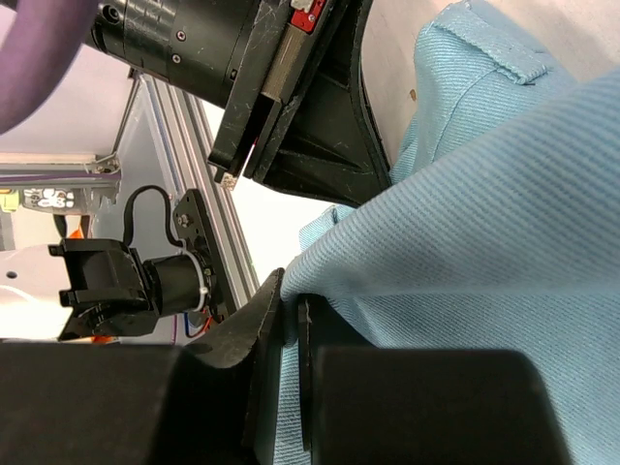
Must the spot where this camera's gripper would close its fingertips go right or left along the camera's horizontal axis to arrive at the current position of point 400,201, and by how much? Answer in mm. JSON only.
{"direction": "right", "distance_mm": 31}

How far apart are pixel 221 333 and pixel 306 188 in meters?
0.126

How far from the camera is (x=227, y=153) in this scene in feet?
0.536

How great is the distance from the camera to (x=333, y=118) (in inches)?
6.90

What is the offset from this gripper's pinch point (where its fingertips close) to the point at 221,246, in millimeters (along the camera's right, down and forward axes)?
(-86, -8, 247)

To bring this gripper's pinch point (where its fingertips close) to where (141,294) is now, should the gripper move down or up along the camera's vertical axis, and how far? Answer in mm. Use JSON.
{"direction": "down", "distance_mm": 33}

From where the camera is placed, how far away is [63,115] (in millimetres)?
547

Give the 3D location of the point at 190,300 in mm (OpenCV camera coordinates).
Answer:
(-123, 64, 387)

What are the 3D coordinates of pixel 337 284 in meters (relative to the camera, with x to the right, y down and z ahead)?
(0.009, 0.014, 0.119)

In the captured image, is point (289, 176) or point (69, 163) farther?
point (69, 163)

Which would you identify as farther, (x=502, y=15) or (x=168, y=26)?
(x=502, y=15)

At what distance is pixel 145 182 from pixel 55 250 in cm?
26.2

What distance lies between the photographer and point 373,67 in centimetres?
22.6

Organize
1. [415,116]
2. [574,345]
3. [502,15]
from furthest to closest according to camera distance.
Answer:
1. [415,116]
2. [502,15]
3. [574,345]

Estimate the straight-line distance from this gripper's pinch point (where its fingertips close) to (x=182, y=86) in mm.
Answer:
96

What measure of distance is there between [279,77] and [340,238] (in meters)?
0.070

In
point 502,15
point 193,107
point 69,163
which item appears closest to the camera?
point 502,15

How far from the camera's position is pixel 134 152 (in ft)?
1.927

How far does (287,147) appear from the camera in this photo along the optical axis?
180 mm

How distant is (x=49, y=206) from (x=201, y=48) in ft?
2.285

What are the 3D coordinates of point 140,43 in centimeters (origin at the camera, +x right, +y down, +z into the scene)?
(-6.6, -7.6, 14.6)

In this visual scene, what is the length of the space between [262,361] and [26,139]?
65.4 cm

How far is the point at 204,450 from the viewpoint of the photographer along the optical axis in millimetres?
53

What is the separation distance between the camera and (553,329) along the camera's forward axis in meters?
0.141

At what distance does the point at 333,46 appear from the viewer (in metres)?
0.149

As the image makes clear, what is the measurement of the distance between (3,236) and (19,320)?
2289 millimetres

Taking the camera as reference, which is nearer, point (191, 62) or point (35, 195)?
point (191, 62)
